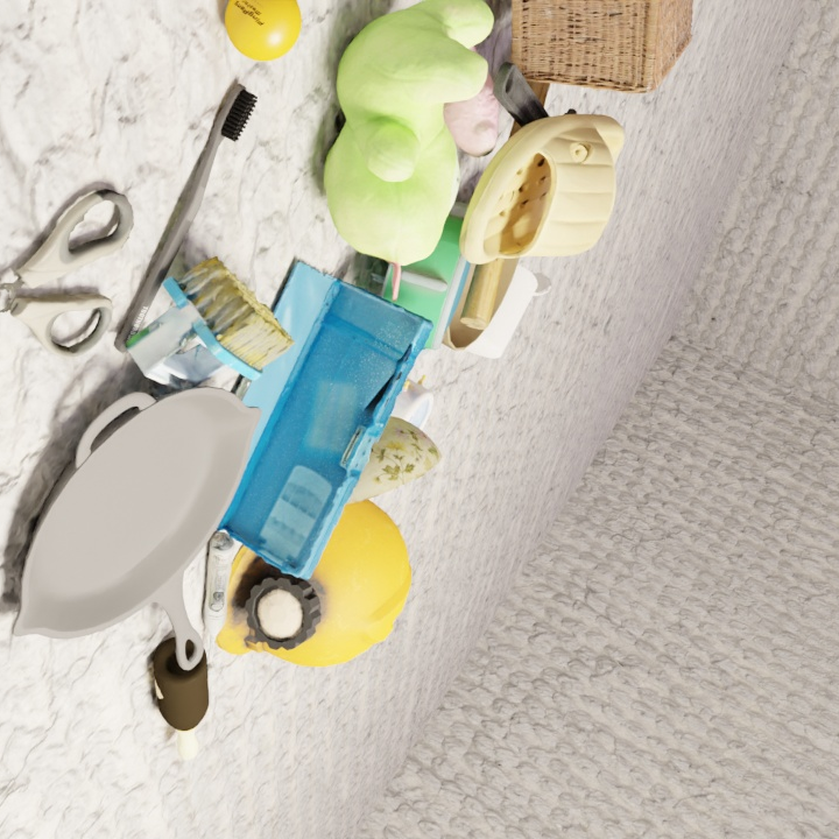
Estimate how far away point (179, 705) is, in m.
0.939
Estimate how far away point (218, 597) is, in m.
0.935
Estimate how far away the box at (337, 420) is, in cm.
82.0
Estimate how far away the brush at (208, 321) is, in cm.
67.1
